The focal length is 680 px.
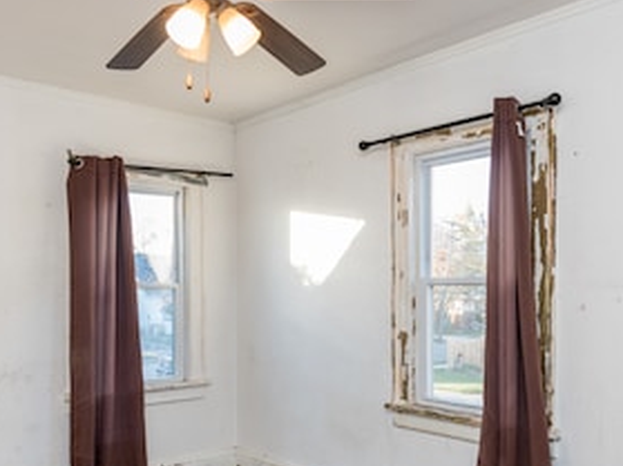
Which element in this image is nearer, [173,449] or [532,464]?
[532,464]

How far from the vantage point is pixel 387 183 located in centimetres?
378

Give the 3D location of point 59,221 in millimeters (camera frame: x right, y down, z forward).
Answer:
(-1510, -54, 4060)

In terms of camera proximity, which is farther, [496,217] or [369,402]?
[369,402]

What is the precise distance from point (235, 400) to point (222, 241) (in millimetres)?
1141

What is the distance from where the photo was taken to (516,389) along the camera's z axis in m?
2.86

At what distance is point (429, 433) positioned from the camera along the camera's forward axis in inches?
136

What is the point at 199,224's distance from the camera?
4.71 m

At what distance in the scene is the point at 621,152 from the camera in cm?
282

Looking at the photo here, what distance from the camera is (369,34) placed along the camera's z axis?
3.29m

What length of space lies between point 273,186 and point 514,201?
1.96 m

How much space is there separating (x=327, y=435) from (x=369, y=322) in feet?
2.63

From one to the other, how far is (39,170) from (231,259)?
143cm

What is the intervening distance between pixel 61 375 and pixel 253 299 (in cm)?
136

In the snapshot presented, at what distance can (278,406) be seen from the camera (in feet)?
14.6

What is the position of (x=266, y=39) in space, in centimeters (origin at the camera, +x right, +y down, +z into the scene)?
(-15, -62, 228)

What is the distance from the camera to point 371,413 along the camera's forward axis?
12.4 feet

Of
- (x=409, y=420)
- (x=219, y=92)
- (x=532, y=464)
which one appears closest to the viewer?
(x=532, y=464)

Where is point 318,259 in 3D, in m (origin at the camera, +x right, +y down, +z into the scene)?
(0.04, 0.18, 4.20)

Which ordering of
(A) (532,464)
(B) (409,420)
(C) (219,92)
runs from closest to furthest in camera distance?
1. (A) (532,464)
2. (B) (409,420)
3. (C) (219,92)

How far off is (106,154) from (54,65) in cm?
71

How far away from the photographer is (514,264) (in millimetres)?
2944
